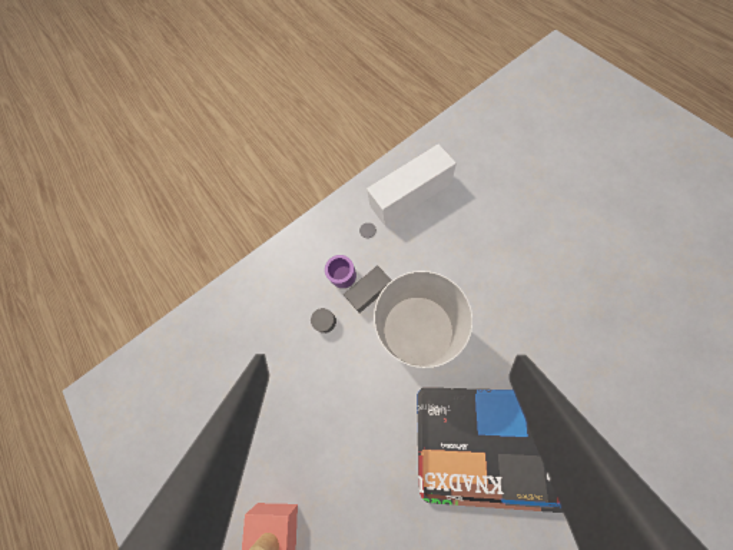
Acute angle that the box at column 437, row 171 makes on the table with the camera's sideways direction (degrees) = 32
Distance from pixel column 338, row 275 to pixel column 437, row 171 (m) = 0.194
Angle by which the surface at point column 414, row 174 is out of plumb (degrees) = 90
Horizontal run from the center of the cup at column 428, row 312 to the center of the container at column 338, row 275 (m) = 0.126
